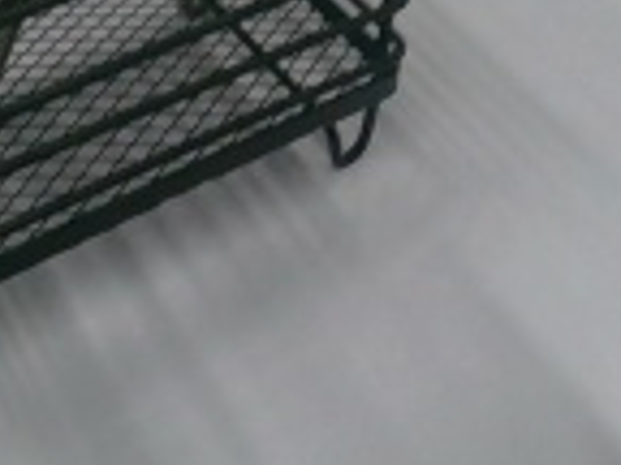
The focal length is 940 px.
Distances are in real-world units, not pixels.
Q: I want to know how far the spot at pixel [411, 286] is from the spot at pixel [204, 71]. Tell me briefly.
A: ~0.074 metres
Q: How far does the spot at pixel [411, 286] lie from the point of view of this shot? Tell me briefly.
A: It's about 0.199 metres away.
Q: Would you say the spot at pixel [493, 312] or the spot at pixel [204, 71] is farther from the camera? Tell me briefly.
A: The farther one is the spot at pixel [204, 71].
